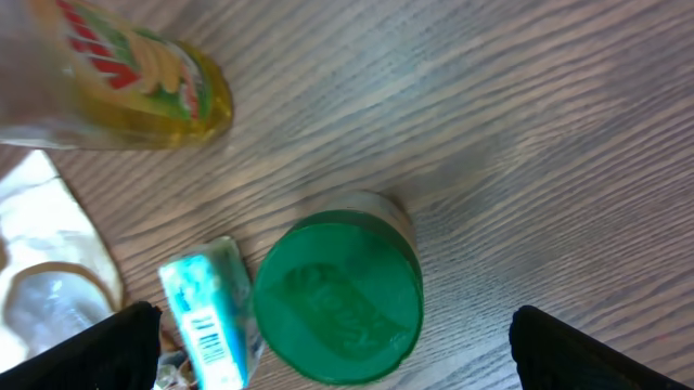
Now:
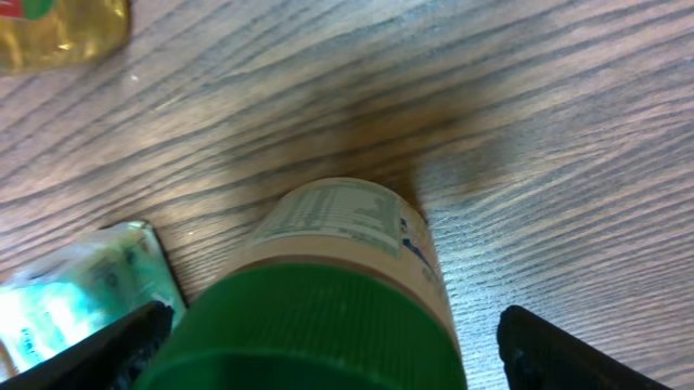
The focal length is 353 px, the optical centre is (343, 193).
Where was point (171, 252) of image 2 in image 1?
[247, 258]
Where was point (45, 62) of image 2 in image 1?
[191, 139]
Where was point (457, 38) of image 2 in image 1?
[412, 110]
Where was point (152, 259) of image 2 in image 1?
[236, 260]
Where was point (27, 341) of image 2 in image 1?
[181, 291]
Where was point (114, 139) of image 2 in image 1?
[216, 184]
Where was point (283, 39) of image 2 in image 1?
[317, 119]
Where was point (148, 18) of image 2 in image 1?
[242, 115]
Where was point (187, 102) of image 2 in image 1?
[261, 158]
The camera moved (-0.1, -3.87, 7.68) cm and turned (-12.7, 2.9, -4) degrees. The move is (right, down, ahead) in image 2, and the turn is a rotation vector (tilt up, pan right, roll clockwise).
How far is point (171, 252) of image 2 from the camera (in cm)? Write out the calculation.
In image 1: (247, 258)
Lens distortion: small
With the camera's turn undone = (247, 258) rotated by (12.7, -2.9, 4) degrees = (227, 172)
Parallax in y = 172 - 252 = -80 px
Pixels from centre = 172 - 193 = -21 px
Depth = (focal length * move down - pixels from centre * move ahead) / parallax = (353 * (-3.87) - (-21) * 7.68) / (-80) = (-1366.11 - (-161.28)) / (-80) = -1204.83 / (-80) = 15.1 cm
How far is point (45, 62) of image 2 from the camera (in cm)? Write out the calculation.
In image 1: (191, 139)
Lens distortion: small
With the camera's turn undone = (191, 139) rotated by (12.7, -2.9, 4) degrees = (166, 40)
Parallax in x = 166 - 45 = 121 px
Pixels from centre = 166 - 343 = -177 px
Depth = (focal length * move right - pixels from centre * move ahead) / parallax = (353 * (-0.1) - (-177) * 7.68) / 121 = (-35.3 - (-1359.36)) / 121 = 1324.06 / 121 = 10.9 cm
